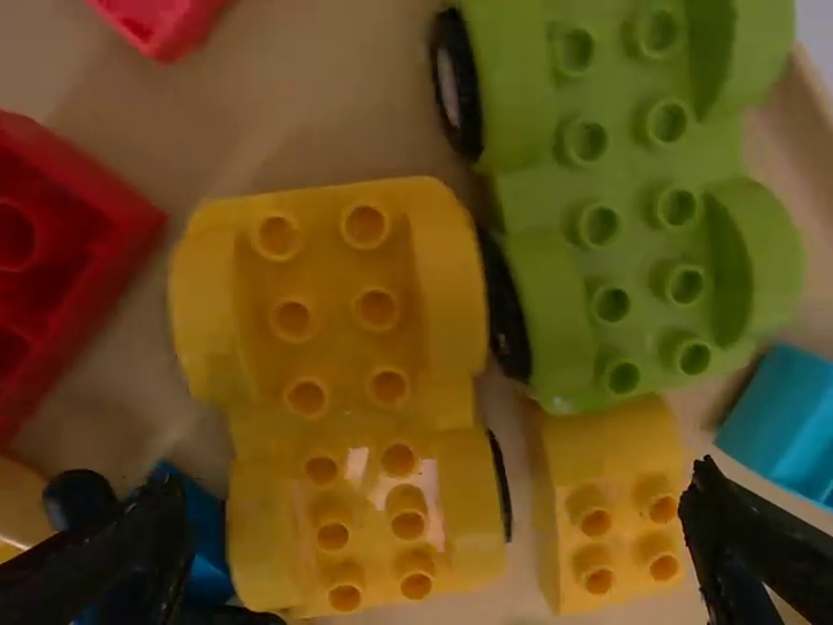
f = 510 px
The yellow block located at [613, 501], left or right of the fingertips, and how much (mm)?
right: 43
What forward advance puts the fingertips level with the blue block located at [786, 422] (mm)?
30
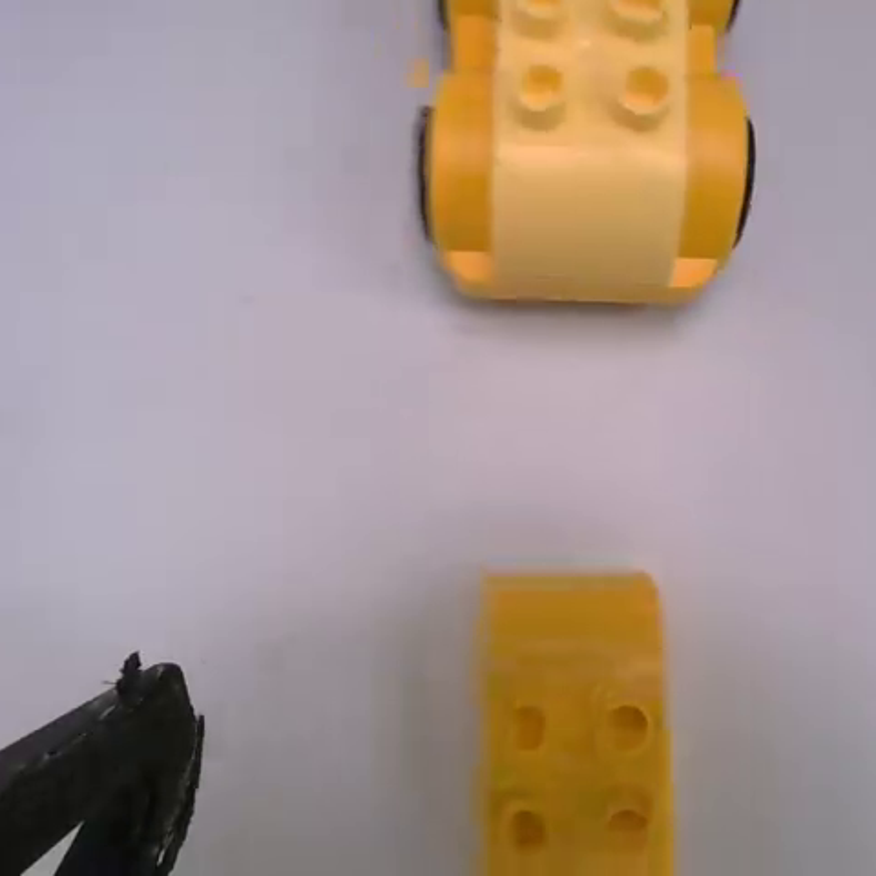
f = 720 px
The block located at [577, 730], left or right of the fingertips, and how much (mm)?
right: 7
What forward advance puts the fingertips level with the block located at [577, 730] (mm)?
13
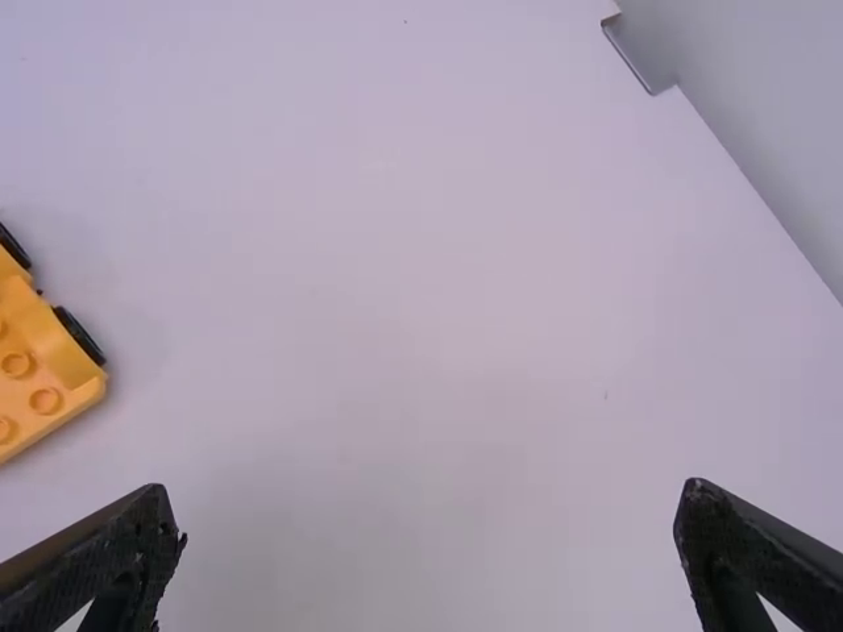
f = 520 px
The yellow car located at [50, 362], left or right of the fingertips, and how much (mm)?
left: 127
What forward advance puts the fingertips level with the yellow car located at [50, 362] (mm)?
79
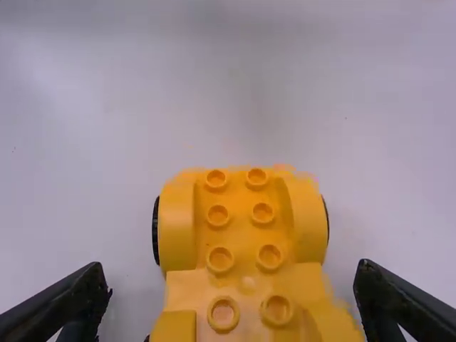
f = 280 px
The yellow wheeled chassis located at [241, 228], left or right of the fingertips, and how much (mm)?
right: 4
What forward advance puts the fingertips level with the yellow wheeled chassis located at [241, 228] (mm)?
11
